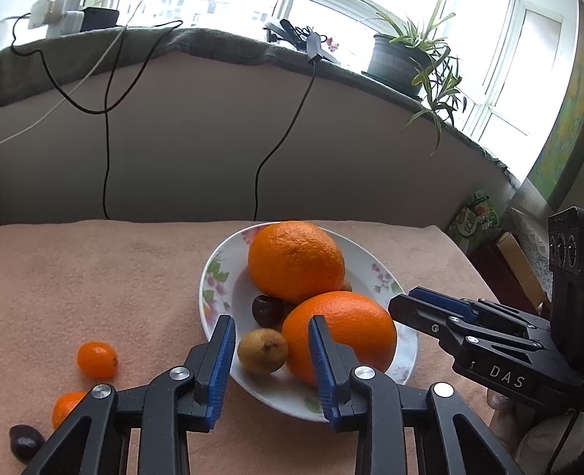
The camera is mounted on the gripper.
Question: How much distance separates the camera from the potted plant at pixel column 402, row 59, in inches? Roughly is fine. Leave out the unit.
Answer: 16

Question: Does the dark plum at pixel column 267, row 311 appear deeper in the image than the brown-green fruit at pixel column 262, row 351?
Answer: Yes

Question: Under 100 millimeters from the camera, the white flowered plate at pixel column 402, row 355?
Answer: No

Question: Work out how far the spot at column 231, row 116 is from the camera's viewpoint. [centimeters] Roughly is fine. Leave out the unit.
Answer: 33

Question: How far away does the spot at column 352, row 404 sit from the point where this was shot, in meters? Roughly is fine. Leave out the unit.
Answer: 0.07

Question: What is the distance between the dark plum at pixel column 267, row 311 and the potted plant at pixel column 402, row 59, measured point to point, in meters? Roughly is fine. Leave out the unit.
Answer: 0.53

